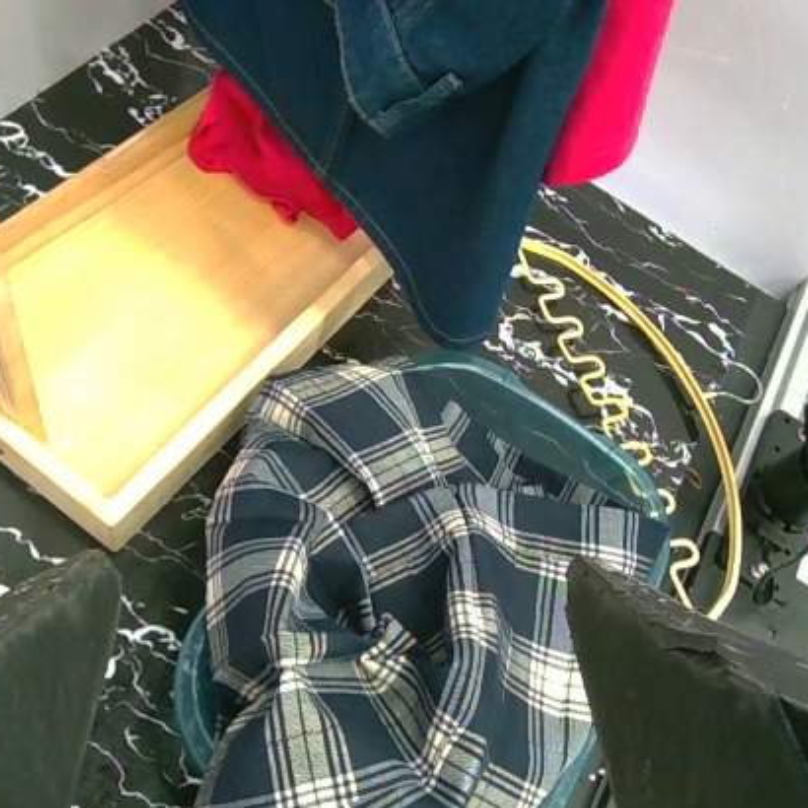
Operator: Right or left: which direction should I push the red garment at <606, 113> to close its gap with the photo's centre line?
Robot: Left.
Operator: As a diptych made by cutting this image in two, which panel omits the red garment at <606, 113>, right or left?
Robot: Left.
